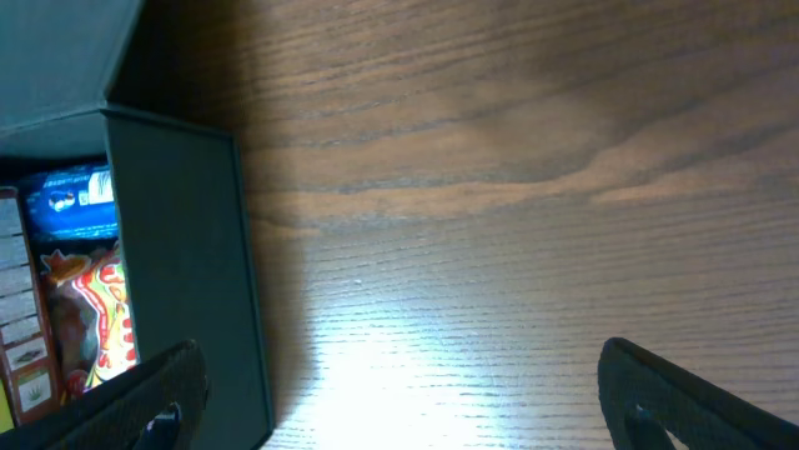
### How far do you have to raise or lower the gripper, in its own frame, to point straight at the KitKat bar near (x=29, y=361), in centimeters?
down 9.2 centimeters

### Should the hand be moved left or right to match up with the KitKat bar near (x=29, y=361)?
left

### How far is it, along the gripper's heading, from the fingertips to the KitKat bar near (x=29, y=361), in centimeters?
9.9 centimeters

